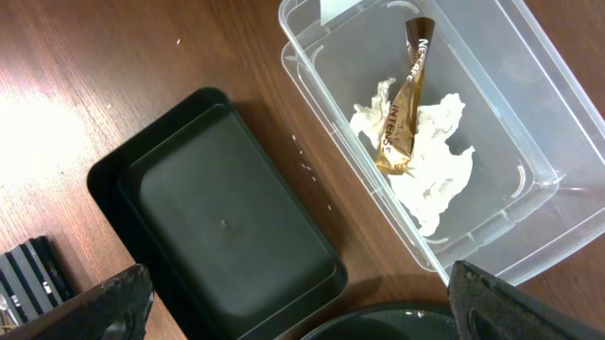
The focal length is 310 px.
(1) On which side, left or right, of the fingers is the brown sachet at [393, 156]?
Solution: Right.
(2) In gripper-forward terms, how far away is the brown sachet from the tips?
Solution: 23.6 centimetres.
(3) Is the black rectangular tray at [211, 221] beyond where the jaws end up after a 10 centimetres advance along their pointing direction?
Solution: Yes.
(4) What direction, left or right, puts the gripper in line with the black rectangular tray?
Solution: Left.
